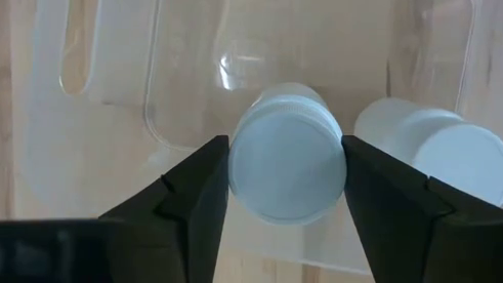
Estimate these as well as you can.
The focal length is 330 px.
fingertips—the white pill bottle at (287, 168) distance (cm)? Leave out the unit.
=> 0.6
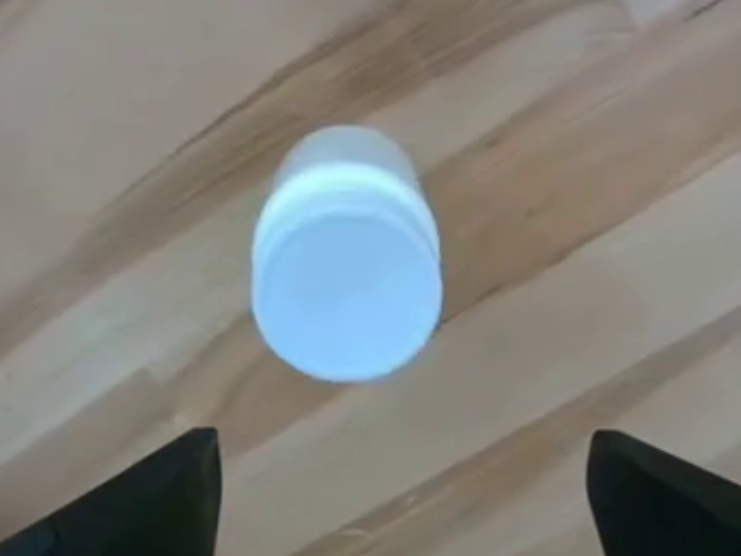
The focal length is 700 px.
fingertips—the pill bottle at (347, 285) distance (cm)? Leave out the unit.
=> 3.7
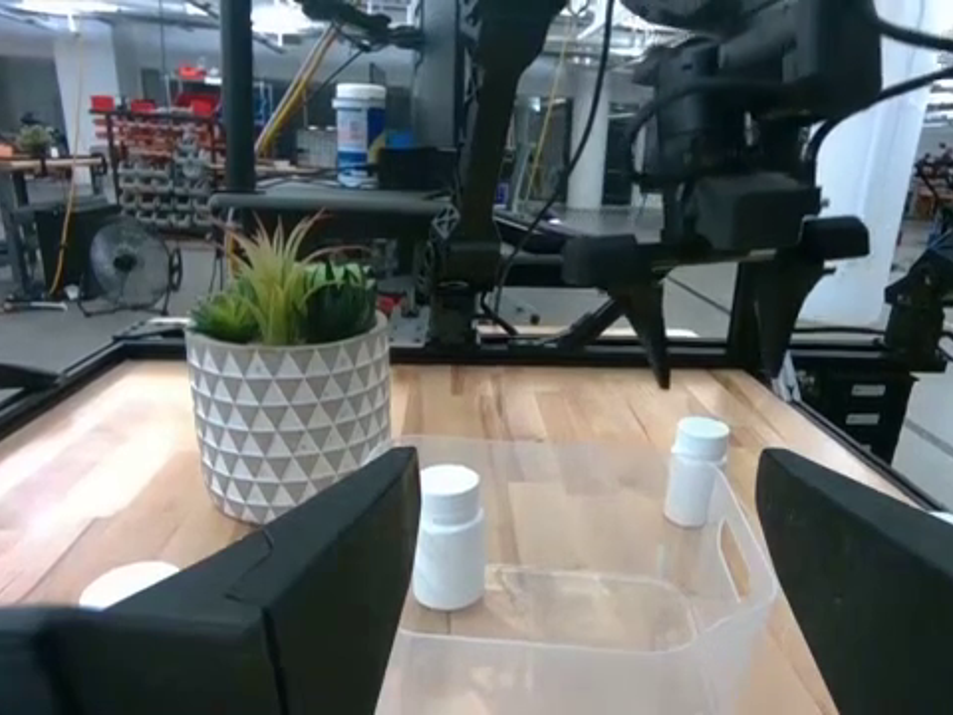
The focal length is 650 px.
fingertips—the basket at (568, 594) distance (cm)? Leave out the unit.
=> 27.7
